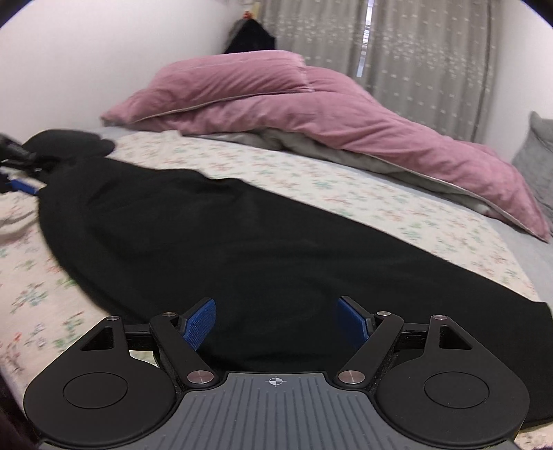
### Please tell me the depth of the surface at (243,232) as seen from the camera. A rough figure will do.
From where the picture was taken, the surface at (243,232) is about 30 cm away.

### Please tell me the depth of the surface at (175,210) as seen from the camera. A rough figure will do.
From where the picture was taken, the surface at (175,210) is about 31 cm away.

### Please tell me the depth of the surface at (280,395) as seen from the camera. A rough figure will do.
From where the picture was taken, the surface at (280,395) is about 5 cm away.

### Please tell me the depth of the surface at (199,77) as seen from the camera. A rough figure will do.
From where the picture was taken, the surface at (199,77) is about 74 cm away.

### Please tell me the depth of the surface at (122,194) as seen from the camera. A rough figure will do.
From where the picture was taken, the surface at (122,194) is about 33 cm away.

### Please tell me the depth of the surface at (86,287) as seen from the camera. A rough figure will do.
From where the picture was taken, the surface at (86,287) is about 19 cm away.

